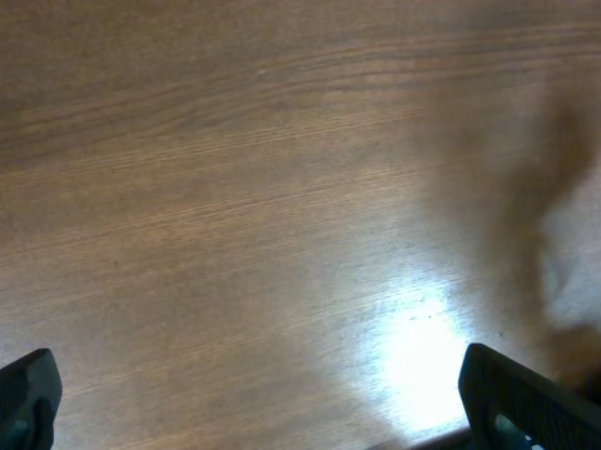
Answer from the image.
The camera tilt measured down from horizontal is 71 deg.
